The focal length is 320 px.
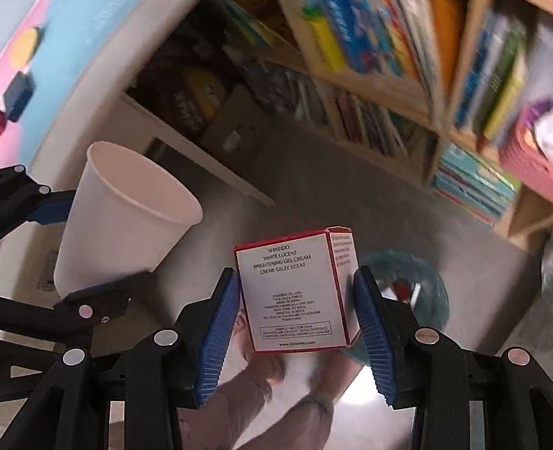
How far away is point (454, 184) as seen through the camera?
71.0cm

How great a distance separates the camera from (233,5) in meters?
0.53

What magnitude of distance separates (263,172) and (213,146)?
9.59 inches

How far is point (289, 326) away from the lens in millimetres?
114

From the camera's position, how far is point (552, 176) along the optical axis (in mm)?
354

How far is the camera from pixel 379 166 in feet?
3.00

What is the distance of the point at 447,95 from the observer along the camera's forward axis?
0.40 m

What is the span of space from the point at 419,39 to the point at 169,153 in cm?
100.4

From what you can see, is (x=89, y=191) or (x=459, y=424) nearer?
(x=459, y=424)

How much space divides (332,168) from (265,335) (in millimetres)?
885

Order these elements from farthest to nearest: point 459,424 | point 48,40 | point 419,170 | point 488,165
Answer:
point 419,170, point 488,165, point 48,40, point 459,424

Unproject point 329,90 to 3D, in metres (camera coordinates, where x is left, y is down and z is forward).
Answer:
(-0.117, -0.303, 0.671)

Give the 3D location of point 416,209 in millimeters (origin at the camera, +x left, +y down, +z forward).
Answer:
(-402, -41, 861)

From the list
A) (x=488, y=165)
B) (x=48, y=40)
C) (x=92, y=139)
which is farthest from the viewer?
(x=488, y=165)

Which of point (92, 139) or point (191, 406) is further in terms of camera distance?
point (92, 139)

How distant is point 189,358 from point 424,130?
3.097ft

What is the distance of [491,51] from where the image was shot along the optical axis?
28.0 centimetres

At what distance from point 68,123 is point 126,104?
137mm

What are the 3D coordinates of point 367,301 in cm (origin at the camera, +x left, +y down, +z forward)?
(-2.8, 2.4, 9.6)

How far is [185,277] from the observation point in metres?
1.05

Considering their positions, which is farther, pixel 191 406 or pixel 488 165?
pixel 488 165

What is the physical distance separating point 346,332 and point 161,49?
37.37 inches

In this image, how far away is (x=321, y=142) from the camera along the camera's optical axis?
982mm
